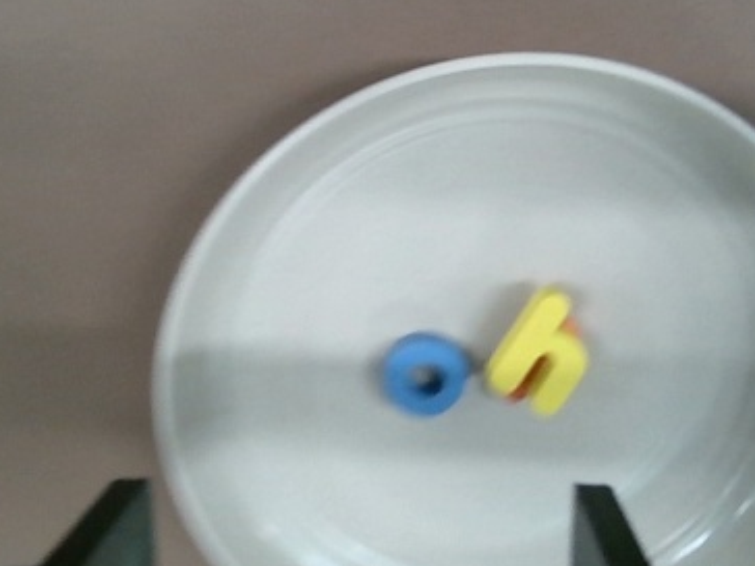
Lateral offset, tool tip to the beige plate at <664, 216>? Give it in inches.
right by 3.2
How far in front of the end effector tip, along its axis, is the beige plate at <664, 216>? Give it in inches. Leave out the unit.
3.0
What's the vertical misalignment between the gripper heading and the beige plate at <664, 216>, seen in the wrist cam? Give it in inches.
up by 2.0
